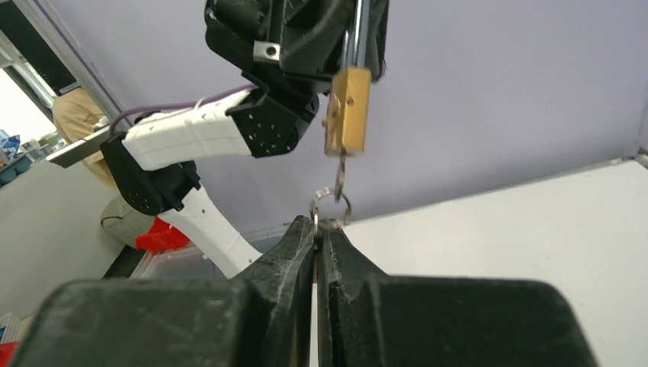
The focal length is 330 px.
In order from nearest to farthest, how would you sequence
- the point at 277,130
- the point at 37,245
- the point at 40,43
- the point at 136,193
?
the point at 277,130
the point at 136,193
the point at 40,43
the point at 37,245

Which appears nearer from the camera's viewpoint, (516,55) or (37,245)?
(516,55)

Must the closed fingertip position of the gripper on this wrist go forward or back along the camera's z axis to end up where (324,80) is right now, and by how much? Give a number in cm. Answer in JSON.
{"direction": "forward", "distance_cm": 4.6}

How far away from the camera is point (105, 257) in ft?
7.990

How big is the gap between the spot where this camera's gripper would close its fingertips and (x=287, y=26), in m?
0.106

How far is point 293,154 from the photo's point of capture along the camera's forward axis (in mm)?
767

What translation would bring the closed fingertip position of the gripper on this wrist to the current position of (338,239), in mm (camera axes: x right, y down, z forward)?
(8, 1, -40)

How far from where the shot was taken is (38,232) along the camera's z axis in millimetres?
2048

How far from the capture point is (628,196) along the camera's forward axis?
0.598 metres

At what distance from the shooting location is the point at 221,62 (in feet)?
2.113

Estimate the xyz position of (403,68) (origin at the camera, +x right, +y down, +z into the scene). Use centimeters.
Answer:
(15.7, -21.8, 63.1)

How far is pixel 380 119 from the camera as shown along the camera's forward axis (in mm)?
697

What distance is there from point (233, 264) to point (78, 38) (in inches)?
21.31

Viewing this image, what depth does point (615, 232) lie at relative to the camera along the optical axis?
0.554m

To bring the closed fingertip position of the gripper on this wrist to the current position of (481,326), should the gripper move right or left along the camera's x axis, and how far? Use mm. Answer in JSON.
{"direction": "right", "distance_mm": 17}

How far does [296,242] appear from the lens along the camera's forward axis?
4.21 inches

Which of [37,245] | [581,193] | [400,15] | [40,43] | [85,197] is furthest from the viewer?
[85,197]

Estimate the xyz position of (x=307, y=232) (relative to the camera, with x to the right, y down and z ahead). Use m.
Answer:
(-0.005, 0.018, 0.121)

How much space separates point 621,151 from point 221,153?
2.718ft

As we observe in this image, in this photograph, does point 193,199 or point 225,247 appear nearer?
point 193,199

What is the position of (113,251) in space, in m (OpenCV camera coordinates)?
(-1.600, 0.533, 2.512)

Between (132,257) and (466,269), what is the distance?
257.3cm

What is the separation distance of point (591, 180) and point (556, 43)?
283 mm

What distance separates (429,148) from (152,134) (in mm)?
556

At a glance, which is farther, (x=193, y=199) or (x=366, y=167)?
(x=366, y=167)

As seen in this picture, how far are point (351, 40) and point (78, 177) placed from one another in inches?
114.33

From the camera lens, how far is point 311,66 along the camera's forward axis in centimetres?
17.3
